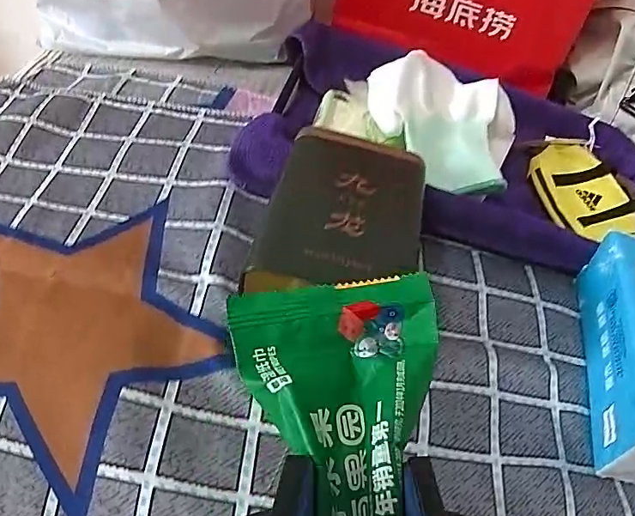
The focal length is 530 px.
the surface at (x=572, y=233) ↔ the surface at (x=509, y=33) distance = 22.5cm
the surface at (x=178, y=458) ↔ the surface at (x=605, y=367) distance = 24.5cm
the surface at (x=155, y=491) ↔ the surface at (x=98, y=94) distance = 31.7cm
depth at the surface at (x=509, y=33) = 44.5cm
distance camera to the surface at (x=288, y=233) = 24.4cm
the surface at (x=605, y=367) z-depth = 27.8cm
